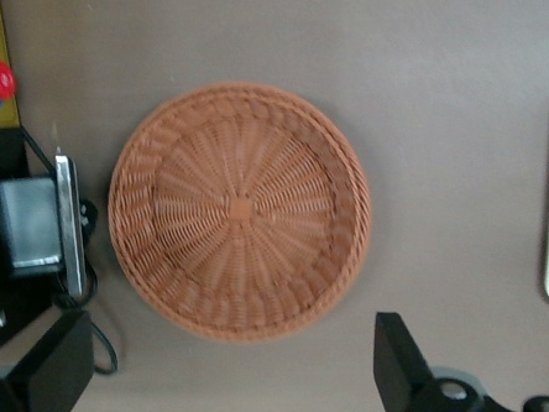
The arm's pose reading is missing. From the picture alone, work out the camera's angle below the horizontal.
78°.
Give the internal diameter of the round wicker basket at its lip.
274 millimetres.
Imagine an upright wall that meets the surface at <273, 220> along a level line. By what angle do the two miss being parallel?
87°.
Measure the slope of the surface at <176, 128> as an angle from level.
55°.
